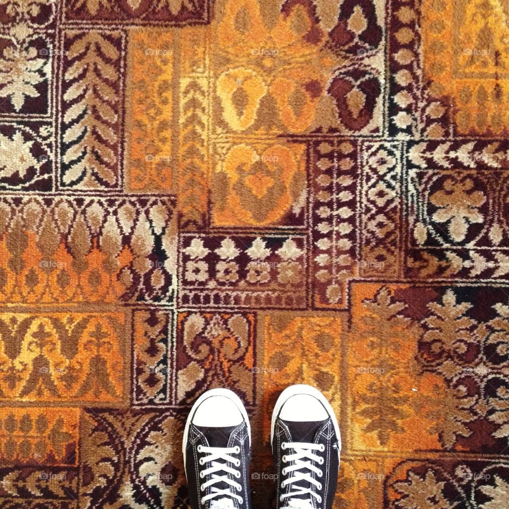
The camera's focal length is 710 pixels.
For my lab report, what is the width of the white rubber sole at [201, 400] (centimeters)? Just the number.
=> 10.8
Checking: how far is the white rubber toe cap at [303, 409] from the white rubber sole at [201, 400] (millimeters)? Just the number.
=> 157
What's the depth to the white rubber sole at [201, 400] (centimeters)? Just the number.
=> 109.1
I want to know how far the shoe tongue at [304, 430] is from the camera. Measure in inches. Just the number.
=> 43.0
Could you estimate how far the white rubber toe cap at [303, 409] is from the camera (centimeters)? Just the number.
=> 108.4
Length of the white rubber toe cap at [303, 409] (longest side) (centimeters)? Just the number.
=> 6.9
